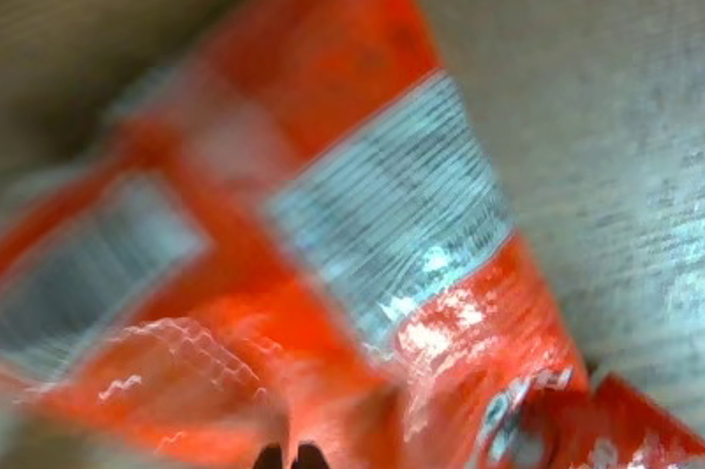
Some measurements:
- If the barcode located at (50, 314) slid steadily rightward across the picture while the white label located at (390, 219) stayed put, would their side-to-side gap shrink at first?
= yes
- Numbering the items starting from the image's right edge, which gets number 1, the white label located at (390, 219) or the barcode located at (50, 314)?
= the white label
